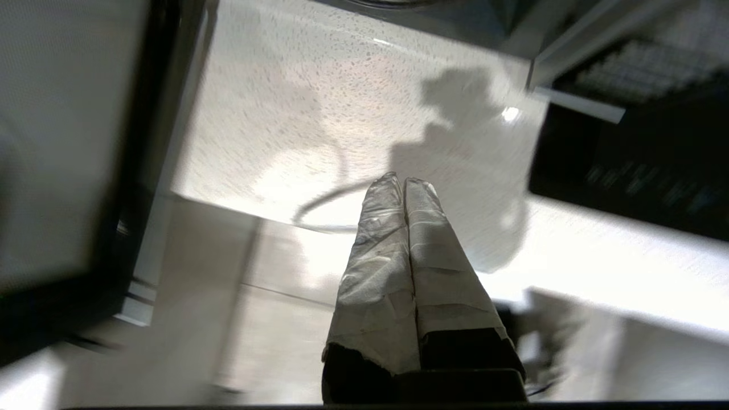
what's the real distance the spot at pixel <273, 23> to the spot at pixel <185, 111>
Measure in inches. approximately 5.7 inches
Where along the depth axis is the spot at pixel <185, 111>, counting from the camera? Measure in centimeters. approximately 43.6 centimeters
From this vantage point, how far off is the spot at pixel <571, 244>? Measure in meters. approximately 0.430 meters
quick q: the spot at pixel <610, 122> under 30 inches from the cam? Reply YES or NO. YES
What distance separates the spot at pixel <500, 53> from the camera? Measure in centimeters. approximately 41.2 centimeters
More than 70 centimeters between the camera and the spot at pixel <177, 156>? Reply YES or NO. NO
